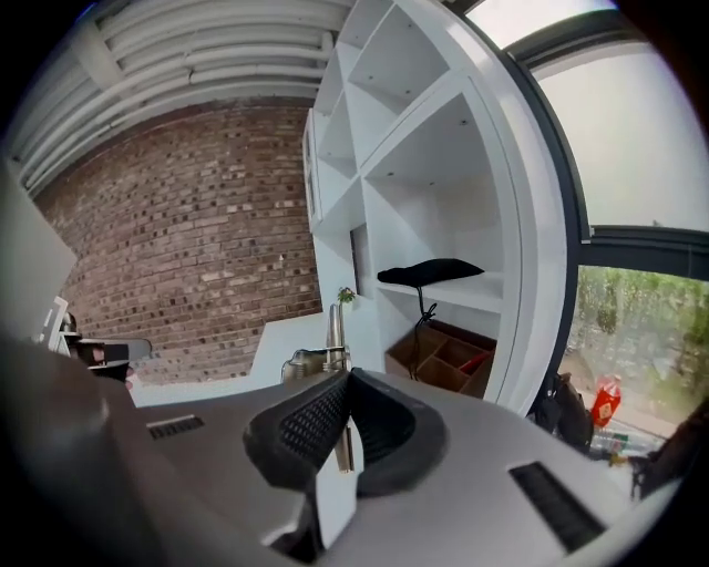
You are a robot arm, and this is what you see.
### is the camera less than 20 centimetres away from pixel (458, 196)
No

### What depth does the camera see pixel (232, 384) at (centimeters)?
95.8

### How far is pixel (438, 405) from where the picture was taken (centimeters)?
6.0

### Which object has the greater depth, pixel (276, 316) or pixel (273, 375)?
pixel (276, 316)

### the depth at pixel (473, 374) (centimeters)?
21.9

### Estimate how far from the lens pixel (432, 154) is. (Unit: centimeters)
22.8

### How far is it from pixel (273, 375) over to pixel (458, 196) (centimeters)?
72.9

